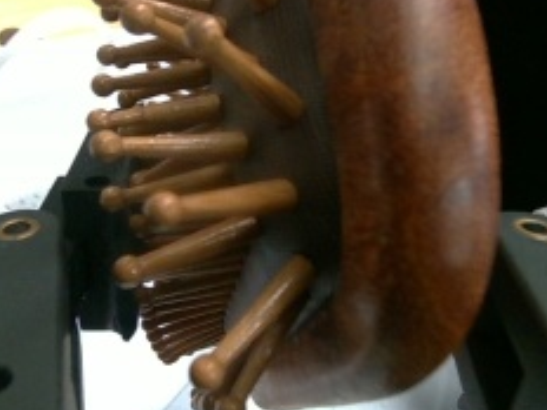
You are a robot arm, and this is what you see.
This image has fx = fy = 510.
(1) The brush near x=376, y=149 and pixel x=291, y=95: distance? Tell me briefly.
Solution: Roughly 0.022 meters in a straight line.
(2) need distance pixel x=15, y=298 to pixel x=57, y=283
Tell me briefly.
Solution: Around 0.006 meters.
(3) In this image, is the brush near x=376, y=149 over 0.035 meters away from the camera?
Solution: yes
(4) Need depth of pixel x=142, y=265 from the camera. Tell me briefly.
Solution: Maybe 0.083 meters.
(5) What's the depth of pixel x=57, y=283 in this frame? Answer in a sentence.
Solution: It's 0.068 meters away.
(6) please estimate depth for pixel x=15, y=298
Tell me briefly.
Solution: Approximately 0.065 meters.
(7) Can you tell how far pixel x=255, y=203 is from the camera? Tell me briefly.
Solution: Around 0.078 meters.
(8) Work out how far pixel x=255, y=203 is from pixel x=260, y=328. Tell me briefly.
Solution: approx 0.019 meters
